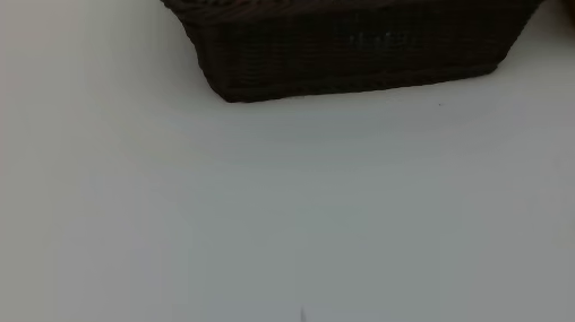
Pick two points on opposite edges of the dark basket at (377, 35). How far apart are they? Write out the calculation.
Physical size ~ 23.3 cm
Opposite edges: (186, 30), (521, 30)
Size in pixels = 521 - 186 = 335 px
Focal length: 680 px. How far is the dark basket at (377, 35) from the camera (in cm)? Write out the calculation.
Depth = focal length * physical size / size in pixels = 680 * 23.3 / 335 = 47.3 cm
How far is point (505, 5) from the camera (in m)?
0.457
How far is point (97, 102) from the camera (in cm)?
50.0
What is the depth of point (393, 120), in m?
0.496
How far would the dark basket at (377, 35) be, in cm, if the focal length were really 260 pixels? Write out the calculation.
Depth = focal length * physical size / size in pixels = 260 * 23.3 / 335 = 18.1 cm
